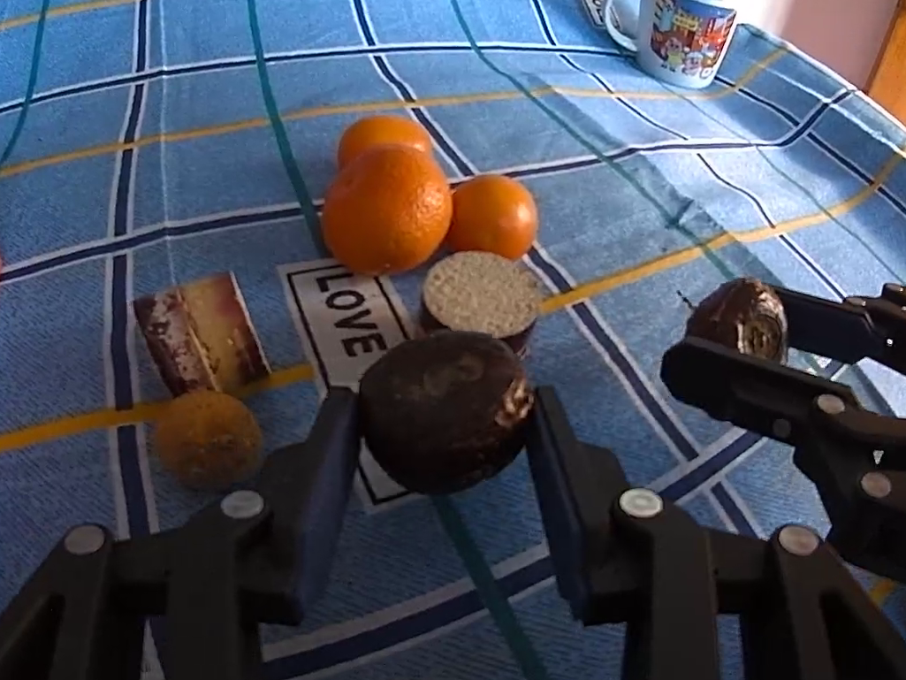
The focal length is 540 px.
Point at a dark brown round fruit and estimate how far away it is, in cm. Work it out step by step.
Location: (445, 404)
Opposite edges: (368, 444), (524, 375)
Size in pixels = sqrt((524 - 368)^2 + (444 - 375)^2) = 171 px
True size: about 3.6 cm
Depth = focal length * true size / size in pixels = 540 * 3.6 / 171 = 11.4 cm
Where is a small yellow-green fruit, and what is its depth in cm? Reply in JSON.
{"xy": [209, 440], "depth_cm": 11.3}
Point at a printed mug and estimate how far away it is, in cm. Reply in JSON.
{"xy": [680, 42], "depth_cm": 38.4}
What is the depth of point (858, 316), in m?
0.13
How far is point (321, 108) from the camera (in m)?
0.28
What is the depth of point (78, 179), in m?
0.21
